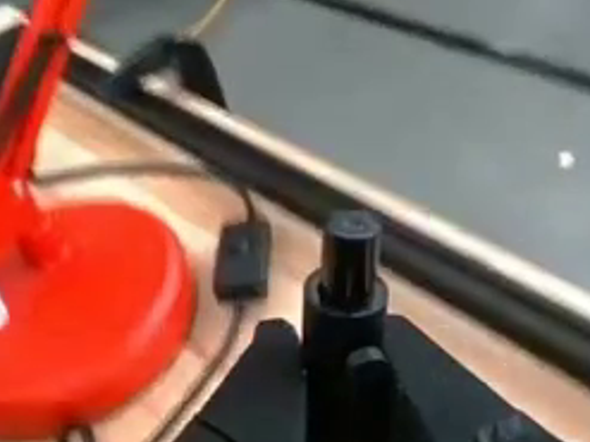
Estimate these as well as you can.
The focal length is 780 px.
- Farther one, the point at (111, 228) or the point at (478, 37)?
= point at (478, 37)
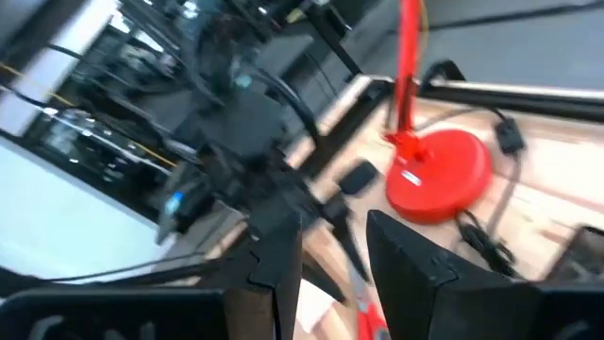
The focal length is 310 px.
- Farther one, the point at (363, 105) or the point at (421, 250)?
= point at (363, 105)
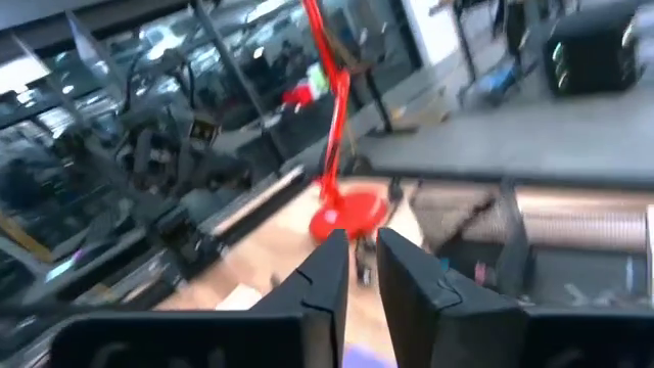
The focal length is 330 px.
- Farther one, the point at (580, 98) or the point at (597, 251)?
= point at (580, 98)
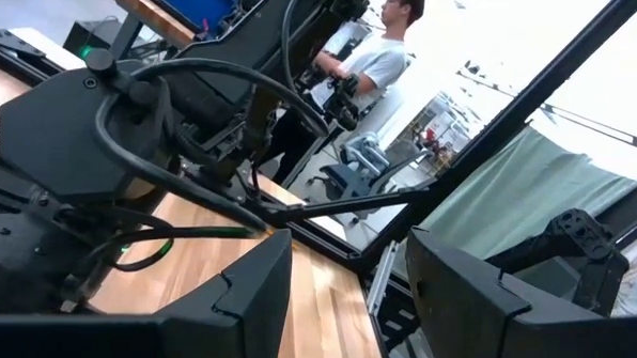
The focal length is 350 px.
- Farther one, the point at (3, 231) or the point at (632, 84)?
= point at (632, 84)
